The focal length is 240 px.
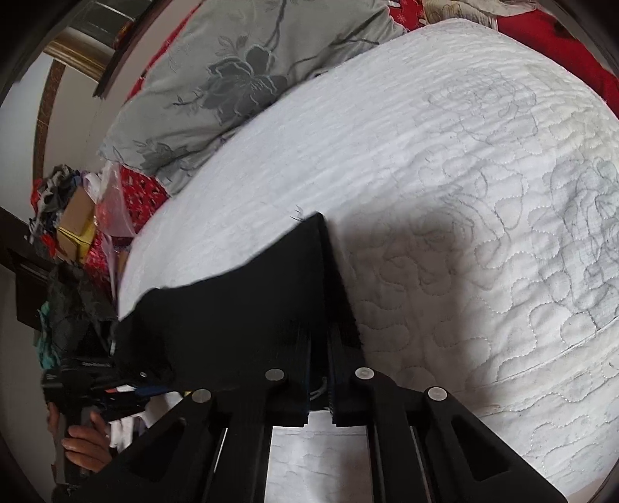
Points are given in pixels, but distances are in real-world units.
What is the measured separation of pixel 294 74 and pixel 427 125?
0.957ft

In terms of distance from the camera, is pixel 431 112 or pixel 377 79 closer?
pixel 431 112

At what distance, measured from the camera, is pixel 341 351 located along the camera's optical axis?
3.51 inches

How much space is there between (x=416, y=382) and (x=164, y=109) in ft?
1.701

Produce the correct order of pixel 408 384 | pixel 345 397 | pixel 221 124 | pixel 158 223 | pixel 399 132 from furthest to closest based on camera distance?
pixel 158 223, pixel 221 124, pixel 399 132, pixel 408 384, pixel 345 397

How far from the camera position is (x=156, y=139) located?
13.87 inches

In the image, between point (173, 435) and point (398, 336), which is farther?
point (398, 336)

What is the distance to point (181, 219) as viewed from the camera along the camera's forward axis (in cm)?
35.6

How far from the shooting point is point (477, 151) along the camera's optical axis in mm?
115

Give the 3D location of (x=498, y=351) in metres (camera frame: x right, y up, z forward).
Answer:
(0.086, -0.040, 0.082)

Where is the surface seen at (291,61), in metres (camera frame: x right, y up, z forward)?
(-0.038, 0.328, 0.276)

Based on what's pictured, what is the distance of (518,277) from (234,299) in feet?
0.654

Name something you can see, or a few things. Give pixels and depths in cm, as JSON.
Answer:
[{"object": "bed", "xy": [464, 194], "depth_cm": 11.5}, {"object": "grey floral pillow", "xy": [240, 77], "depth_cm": 28.4}, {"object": "pants", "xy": [248, 310], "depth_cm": 17.7}]

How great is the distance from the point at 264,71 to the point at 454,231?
0.377m

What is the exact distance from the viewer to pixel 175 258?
0.316 metres

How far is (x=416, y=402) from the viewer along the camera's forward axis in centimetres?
6.3

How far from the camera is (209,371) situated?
188 millimetres

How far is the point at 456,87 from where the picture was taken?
0.136 meters
